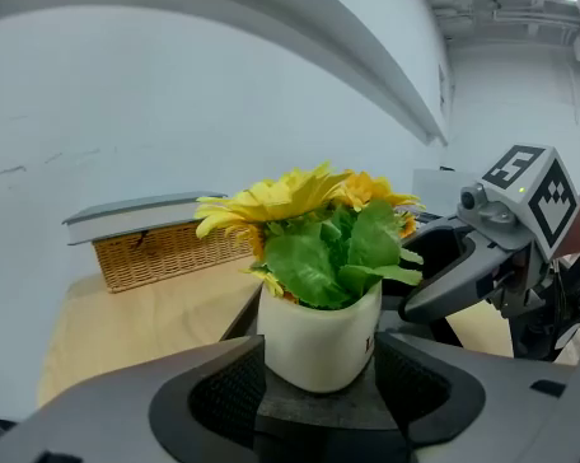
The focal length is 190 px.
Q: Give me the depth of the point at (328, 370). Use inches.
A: It's 4.5 inches away.
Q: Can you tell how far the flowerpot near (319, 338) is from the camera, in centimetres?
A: Roughly 11.0 centimetres.
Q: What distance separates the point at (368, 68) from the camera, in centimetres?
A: About 72.3 centimetres.
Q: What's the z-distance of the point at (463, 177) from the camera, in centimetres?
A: Roughly 65.7 centimetres from the viewpoint.
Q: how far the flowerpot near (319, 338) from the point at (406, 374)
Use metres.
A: Roughly 0.062 metres in a straight line.
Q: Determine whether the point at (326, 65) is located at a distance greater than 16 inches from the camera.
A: Yes.
